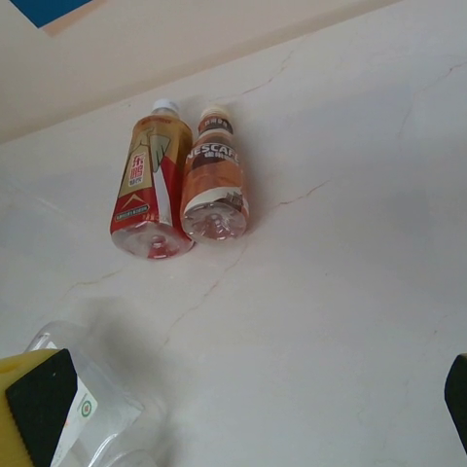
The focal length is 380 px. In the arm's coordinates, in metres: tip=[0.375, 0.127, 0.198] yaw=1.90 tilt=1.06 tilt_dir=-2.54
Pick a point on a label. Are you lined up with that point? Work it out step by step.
Label: pixel (85, 404)
Going straight down, the gripper lands at: (382, 422)
Offset right in the image ≈ -0.203 m
Offset up in the image ≈ 0.013 m
Image right, in the arm's axes = (cos(yaw), sin(yaw)) = (cos(1.90), sin(1.90)) = (-0.323, 0.946)
Image up, in the arm's axes = (-sin(yaw), cos(yaw)) = (-0.946, -0.323)
Move = offset right · image right + offset up · image up = -0.203 · (-0.323, 0.946) + 0.013 · (-0.946, -0.323) = (0.053, -0.196) m
Goal = tip + move = (0.375, 0.127) + (0.053, -0.196) = (0.428, -0.069) m
Length of the move = √(0.053² + (-0.196)²) = 0.203 m
Lined up (within 0.02 m)? 0.203 ≥ 0.02, so no
